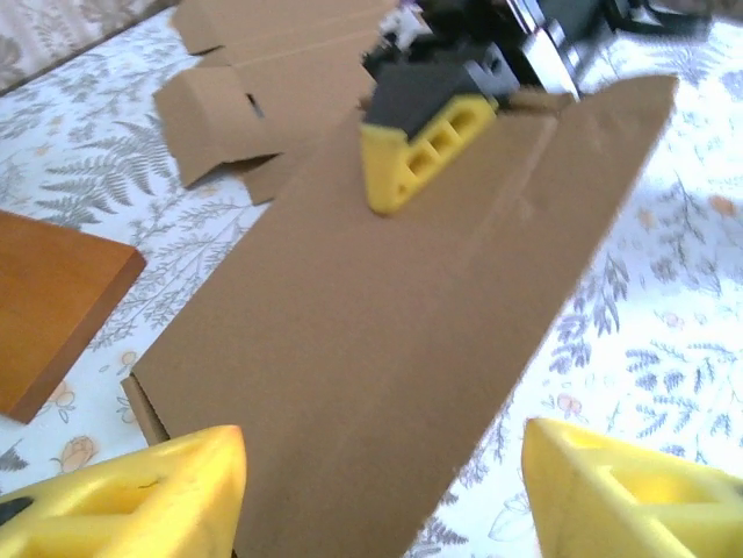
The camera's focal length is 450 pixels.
With the orange wooden board located at column 65, row 278 as the destination, does the cardboard located at column 362, row 340 travel closer to the camera or farther from the camera?
Answer:
Farther.
Toward the orange wooden board located at column 65, row 278: must the cardboard located at column 362, row 340 shift left or right in the frame?
Answer:
Left.
